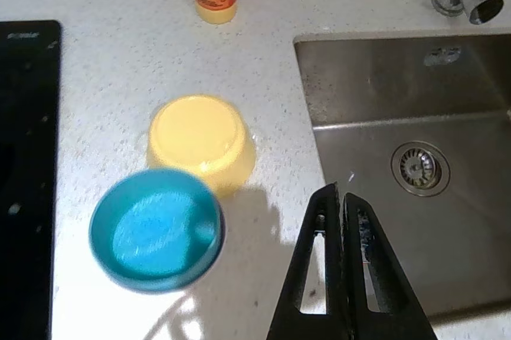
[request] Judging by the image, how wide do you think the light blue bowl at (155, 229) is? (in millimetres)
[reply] roughly 112 millimetres
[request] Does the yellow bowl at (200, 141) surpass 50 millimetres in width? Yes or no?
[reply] Yes.
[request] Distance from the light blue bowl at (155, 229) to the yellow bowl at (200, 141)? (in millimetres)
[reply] It comes to 99 millimetres.
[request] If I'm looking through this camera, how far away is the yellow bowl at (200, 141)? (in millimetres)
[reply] Close to 385 millimetres.
